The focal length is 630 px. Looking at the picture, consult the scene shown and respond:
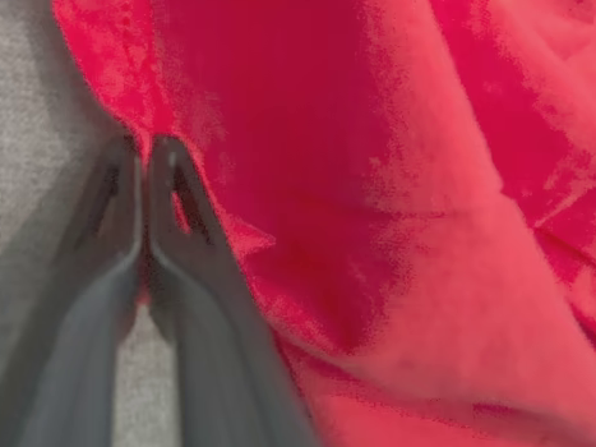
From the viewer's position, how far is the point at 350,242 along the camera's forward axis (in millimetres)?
110

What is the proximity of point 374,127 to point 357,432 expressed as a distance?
0.063m

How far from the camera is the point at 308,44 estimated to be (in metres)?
0.103

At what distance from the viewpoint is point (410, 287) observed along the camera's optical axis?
0.110 metres

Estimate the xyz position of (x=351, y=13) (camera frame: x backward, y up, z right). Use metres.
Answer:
(-0.099, 0.033, 0.009)

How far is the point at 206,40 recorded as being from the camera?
0.108 meters

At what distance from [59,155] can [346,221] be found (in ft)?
0.159

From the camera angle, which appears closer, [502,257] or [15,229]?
[15,229]

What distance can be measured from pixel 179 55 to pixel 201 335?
0.057m

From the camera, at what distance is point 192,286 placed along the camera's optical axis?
0.077 meters

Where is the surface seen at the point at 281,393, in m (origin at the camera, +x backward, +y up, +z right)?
(-0.068, -0.017, -0.002)

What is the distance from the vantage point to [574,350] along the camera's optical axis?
13.3 centimetres

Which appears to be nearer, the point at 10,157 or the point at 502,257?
the point at 10,157

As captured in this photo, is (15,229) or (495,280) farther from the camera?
(495,280)

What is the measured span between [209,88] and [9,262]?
4.7 centimetres

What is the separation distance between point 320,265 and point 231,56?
0.127ft

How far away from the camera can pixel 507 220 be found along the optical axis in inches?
4.59

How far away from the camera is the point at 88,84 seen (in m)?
0.098

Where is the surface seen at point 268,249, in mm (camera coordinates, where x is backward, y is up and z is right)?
(-115, -5, -5)

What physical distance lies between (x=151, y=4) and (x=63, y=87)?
0.90 inches

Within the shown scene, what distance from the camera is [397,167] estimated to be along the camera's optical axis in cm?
10.5
